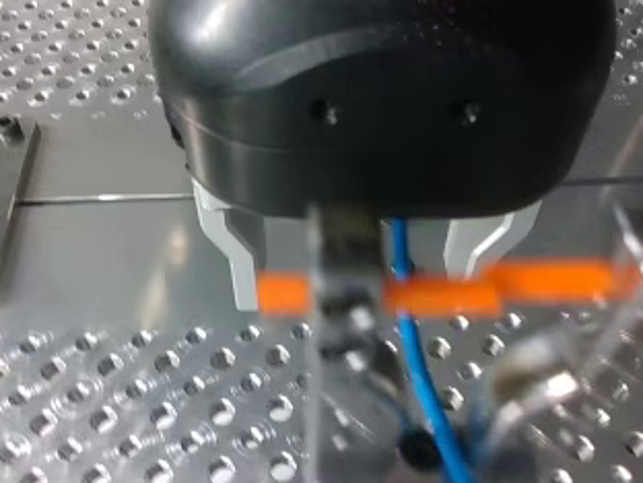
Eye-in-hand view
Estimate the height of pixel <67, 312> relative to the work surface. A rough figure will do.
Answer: 0 centimetres
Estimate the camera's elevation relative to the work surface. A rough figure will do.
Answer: 21 centimetres
